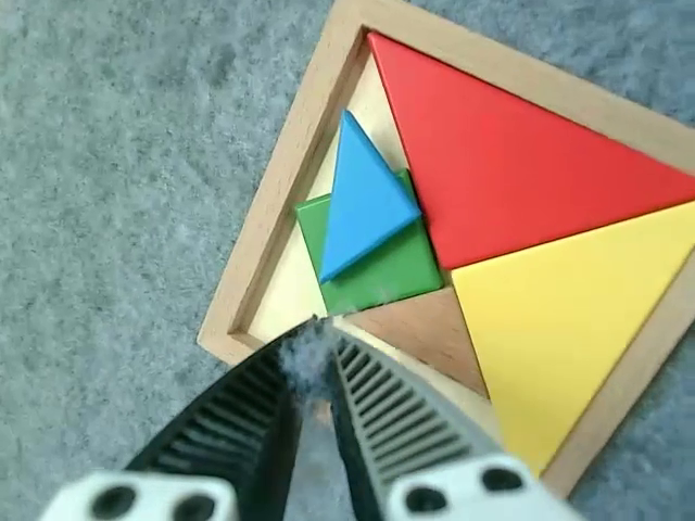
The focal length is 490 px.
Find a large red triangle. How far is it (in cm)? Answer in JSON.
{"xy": [510, 163], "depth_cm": 12.7}
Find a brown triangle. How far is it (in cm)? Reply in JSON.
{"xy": [429, 331], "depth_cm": 14.0}
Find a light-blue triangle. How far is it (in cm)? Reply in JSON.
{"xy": [364, 195], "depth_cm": 13.1}
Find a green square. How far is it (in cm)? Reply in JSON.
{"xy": [390, 275], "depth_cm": 13.9}
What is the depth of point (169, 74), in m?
0.160
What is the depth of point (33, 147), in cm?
18.0
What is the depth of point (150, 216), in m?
0.171
